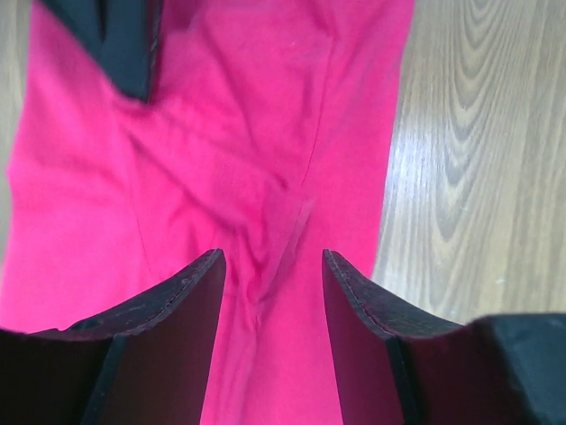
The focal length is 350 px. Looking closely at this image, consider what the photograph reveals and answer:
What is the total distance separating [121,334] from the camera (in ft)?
0.207

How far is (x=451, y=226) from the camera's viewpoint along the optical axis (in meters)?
0.227

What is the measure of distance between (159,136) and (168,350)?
16.8 cm

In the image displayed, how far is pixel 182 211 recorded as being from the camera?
21.7 cm

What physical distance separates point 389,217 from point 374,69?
0.093 metres

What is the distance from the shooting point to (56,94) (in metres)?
0.220

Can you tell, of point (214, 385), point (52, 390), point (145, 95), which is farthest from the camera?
point (214, 385)

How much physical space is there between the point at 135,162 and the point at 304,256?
0.390 ft

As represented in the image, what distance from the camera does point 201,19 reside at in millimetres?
220

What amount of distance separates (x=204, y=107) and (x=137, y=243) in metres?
0.093

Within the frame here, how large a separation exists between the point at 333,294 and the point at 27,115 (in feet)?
0.730

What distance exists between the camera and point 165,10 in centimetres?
22.0

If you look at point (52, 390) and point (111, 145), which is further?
point (111, 145)

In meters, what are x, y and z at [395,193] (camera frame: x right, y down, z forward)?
(0.073, -0.012, 0.227)

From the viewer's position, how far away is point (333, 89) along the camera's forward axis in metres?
0.216

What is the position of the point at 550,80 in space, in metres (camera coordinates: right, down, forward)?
(0.176, -0.086, 0.229)

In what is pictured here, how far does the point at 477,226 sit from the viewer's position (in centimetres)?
22.7

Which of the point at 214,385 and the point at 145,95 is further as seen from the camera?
the point at 214,385

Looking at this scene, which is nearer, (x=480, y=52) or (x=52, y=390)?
(x=52, y=390)

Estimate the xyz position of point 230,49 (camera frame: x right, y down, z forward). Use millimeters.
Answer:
(-33, -101, 219)

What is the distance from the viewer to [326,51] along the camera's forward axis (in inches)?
8.49

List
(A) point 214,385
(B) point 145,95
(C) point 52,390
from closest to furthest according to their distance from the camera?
1. (C) point 52,390
2. (B) point 145,95
3. (A) point 214,385

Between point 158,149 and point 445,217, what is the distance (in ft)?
0.616
